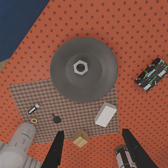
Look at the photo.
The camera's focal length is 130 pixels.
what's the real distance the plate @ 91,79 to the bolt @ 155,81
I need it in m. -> approximately 0.187 m
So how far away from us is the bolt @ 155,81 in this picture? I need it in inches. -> approximately 14.9 in
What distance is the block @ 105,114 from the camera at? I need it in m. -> approximately 0.429 m
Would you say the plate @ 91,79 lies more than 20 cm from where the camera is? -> yep
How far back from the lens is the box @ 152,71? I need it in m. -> approximately 0.370 m
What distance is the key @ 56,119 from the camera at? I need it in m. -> approximately 0.458 m
